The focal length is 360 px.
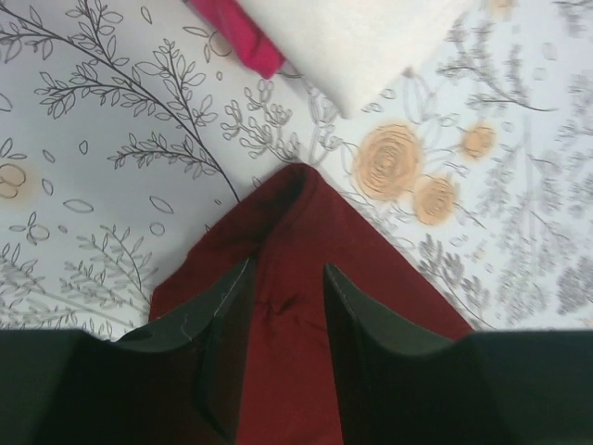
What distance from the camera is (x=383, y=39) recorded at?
0.383 feet

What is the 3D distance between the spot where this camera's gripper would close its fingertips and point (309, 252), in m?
0.04

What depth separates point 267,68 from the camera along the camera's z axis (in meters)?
0.13

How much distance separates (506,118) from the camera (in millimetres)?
197

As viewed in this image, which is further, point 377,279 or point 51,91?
point 377,279

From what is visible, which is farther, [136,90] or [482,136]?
[482,136]

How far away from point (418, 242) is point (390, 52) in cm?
11.9

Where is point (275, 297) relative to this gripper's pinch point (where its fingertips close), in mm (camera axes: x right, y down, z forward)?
(-5, 18, 35)

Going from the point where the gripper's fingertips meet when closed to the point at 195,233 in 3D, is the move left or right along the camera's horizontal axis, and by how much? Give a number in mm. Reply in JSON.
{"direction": "left", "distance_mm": 42}

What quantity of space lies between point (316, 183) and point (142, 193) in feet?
0.25

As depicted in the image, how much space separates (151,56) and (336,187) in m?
0.10

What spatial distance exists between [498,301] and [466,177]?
0.345 ft

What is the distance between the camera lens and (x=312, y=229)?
0.18m

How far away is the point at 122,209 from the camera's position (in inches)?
5.99

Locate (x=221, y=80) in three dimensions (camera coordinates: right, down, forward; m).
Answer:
(-0.027, -0.059, 0.146)

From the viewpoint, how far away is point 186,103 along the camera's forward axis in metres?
0.14

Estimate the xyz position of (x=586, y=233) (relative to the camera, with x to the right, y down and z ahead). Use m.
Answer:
(0.212, 0.005, 0.256)

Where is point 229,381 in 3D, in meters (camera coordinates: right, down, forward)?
(-0.016, 0.043, 0.100)

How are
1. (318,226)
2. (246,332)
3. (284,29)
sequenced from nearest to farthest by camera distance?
(284,29)
(246,332)
(318,226)

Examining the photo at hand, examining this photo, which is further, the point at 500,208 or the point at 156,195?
the point at 500,208

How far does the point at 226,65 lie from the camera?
14.5 cm

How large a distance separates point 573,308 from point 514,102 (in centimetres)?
19.1

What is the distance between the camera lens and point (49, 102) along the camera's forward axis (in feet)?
0.43

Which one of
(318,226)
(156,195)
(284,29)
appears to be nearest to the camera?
(284,29)

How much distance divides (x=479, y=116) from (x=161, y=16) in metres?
0.16

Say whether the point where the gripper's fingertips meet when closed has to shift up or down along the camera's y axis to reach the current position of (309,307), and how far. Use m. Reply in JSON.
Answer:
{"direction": "down", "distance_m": 0.025}

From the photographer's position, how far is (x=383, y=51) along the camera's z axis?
4.67 inches
